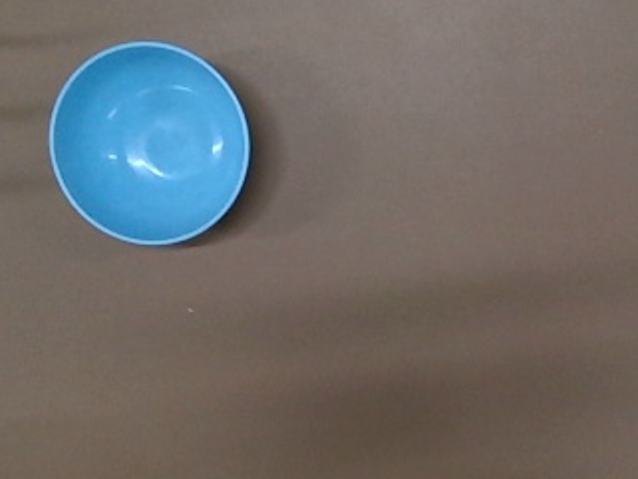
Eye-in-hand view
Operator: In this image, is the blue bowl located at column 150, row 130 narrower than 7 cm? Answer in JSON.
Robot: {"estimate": false}
